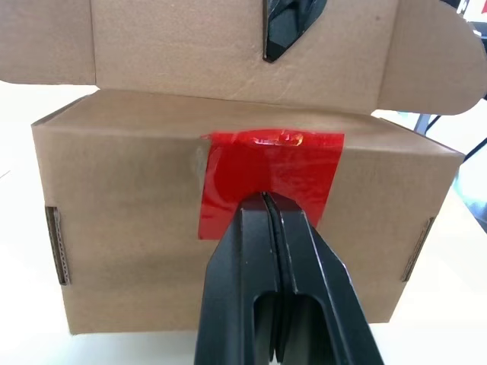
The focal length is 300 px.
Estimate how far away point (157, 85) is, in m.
0.15
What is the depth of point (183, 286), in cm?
11.3
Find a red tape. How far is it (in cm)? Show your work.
Pixel: (266, 164)
Edge pixels: (204, 184), (332, 184)
Apparent span = 332 - 204 = 128 px
Actual span ≈ 4.4 cm
Distance = focal length · actual span / apparent span = 300 · 4.4 / 128 = 10.3 cm
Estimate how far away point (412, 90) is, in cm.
16.7
